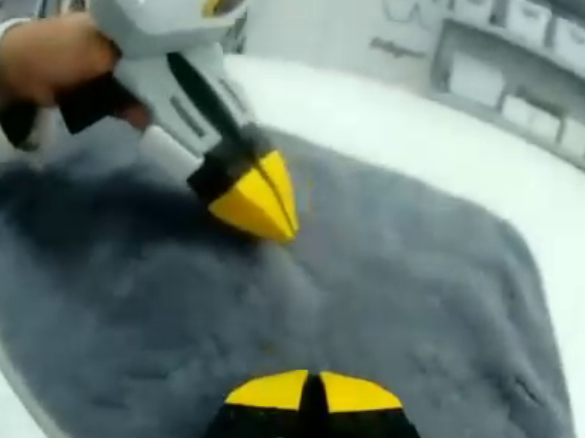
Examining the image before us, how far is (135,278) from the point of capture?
0.150m

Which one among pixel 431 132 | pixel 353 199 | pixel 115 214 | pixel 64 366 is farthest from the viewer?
pixel 431 132

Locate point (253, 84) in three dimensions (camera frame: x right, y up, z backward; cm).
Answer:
(-8.1, 27.8, -62.0)

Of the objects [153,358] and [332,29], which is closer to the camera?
[153,358]

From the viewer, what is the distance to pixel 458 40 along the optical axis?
2.000m

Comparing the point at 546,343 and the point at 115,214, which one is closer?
the point at 546,343

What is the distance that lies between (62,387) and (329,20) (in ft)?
9.437

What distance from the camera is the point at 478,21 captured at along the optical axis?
4.760ft

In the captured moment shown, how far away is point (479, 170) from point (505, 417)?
1.272 ft

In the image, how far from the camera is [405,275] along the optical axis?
0.598ft

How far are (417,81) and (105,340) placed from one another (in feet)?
9.064

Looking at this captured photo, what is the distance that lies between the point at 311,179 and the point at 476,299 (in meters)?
0.160

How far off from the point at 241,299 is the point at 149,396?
65 mm

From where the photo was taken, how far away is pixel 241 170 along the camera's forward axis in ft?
0.532

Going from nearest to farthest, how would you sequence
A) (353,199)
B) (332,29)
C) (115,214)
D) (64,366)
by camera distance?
(64,366)
(115,214)
(353,199)
(332,29)

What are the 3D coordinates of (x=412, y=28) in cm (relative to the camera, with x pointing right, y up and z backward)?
(96.2, 156.5, -215.5)

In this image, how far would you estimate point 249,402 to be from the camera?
8.1cm

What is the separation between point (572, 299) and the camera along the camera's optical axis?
187mm

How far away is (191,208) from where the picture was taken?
20.8 centimetres

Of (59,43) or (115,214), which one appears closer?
(59,43)

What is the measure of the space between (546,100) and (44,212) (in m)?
2.905

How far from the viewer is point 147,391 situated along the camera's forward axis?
0.102 m

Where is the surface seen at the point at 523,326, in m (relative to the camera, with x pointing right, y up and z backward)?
(0.140, -0.065, -0.150)
